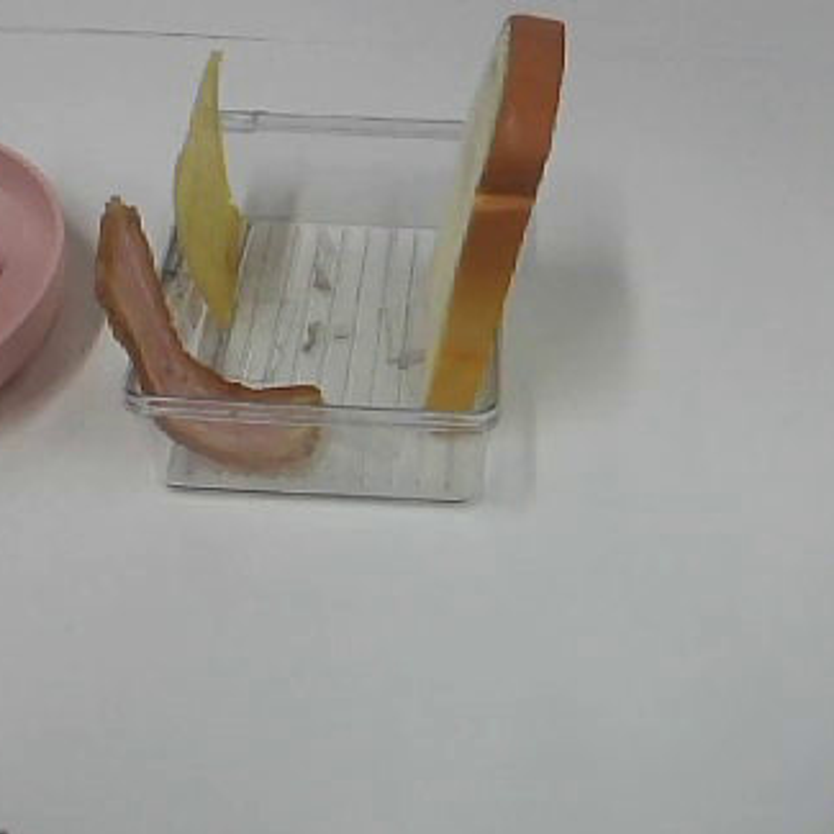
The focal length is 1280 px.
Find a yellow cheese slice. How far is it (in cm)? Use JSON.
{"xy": [211, 224], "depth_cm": 53.3}
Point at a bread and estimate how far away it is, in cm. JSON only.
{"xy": [511, 114], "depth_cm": 42.1}
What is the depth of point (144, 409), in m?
0.445
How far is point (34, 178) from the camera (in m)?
0.559
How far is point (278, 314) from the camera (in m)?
0.551
